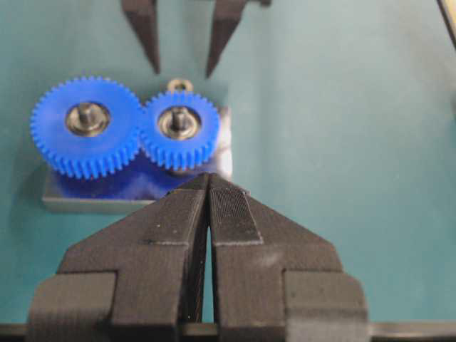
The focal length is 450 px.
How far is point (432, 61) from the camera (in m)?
0.512
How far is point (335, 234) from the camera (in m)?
0.393
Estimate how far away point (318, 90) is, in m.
0.474
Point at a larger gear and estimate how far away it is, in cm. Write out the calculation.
Pixel: (87, 146)
Opposite edges: (30, 123), (138, 131)
Apparent span = √((138 − 30)² + (131 − 123)²) = 108 px
Real span ≈ 8.2 cm
Depth = focal length × real span / apparent span = 450 × 8.2 / 108 = 34.2 cm
